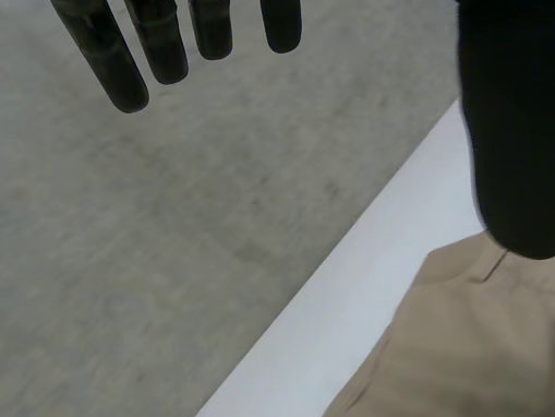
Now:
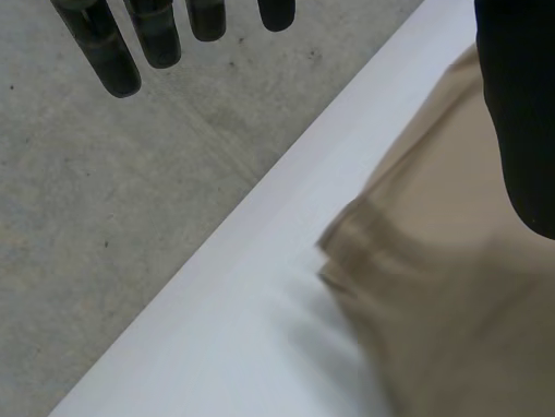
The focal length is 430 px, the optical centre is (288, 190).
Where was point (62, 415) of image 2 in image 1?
out of view
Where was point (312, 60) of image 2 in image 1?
[329, 193]
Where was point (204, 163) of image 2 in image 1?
[232, 295]
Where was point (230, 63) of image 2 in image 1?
[254, 202]
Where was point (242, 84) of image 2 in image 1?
[266, 219]
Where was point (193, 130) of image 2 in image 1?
[222, 265]
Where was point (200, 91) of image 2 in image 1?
[228, 228]
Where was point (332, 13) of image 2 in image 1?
[346, 149]
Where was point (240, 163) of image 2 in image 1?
[265, 293]
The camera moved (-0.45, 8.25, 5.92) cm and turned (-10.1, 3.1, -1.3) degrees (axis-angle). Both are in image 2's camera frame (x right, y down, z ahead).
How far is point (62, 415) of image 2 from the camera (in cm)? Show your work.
Same point in image 1: out of view, so can't triangulate
Estimated depth ≈ 52.6 cm
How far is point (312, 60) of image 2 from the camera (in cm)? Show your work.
Same point in image 1: (329, 193)
Lens distortion: small
With the camera's turn undone = (329, 193) rotated by (10.1, -3.1, 1.3) degrees = (307, 117)
Disparity in y = 117 - 60 = 57 px
Pixels from centre = 117 - 190 = -73 px
Depth = (focal length · move down - pixels from centre · move ahead) / disparity = (430 · 8.25 - (-73) · 5.92) / 57 = (3547.5 - (-432.16)) / 57 = 3979.66 / 57 = 69.8 cm
